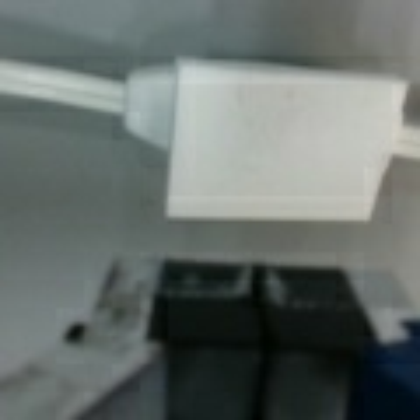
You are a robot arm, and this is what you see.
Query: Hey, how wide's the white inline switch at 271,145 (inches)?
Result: Close to 1.2 inches.
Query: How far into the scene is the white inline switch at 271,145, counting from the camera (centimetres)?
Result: The white inline switch at 271,145 sits about 10.2 centimetres away.
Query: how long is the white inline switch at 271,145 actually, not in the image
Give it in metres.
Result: Maybe 0.048 metres.
